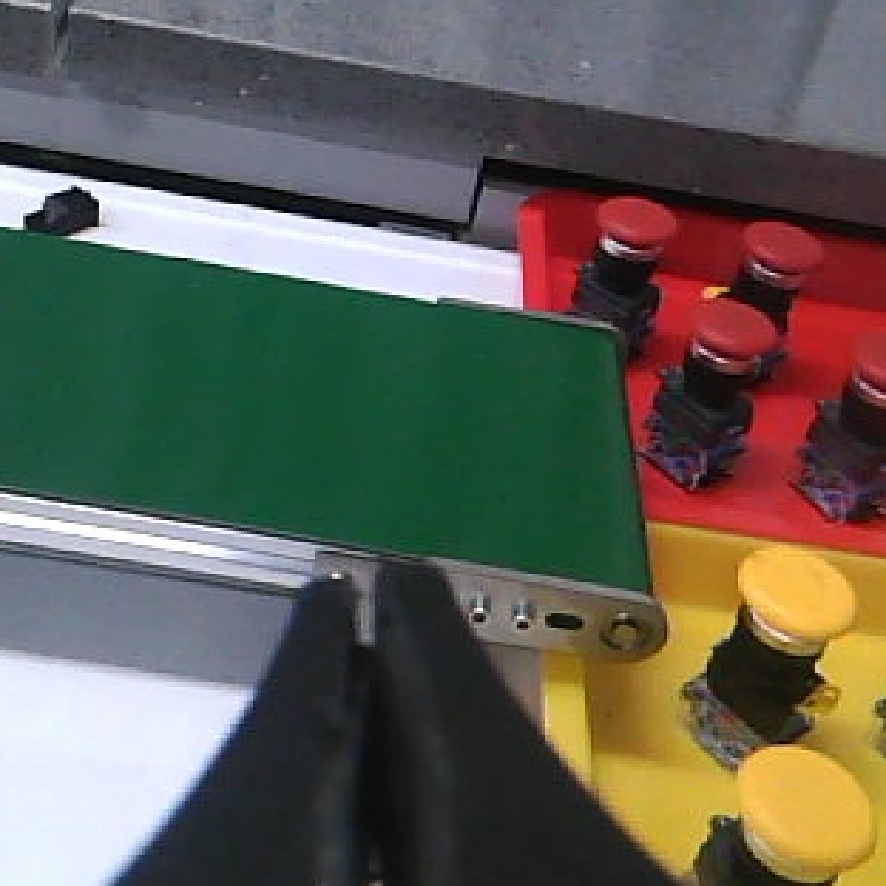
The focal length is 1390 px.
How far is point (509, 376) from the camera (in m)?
0.537
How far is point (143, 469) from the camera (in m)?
0.460
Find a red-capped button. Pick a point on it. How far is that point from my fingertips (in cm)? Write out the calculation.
Where the fingertips would meet: pixel (396, 682), depth ≈ 11.7 cm
Red-capped button: pixel (631, 220), depth ≈ 63.6 cm
Forward = object depth - fingertip depth = 63.6 - 11.7 = 51.9 cm
Right of the fingertips ≈ 12.1 cm
Down from the fingertips ≈ -6.8 cm
Distance = √(forward² + right² + down²) = √(51.9² + 12.1² + (-6.8)²) = 53.7 cm
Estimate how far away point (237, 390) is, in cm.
50.2
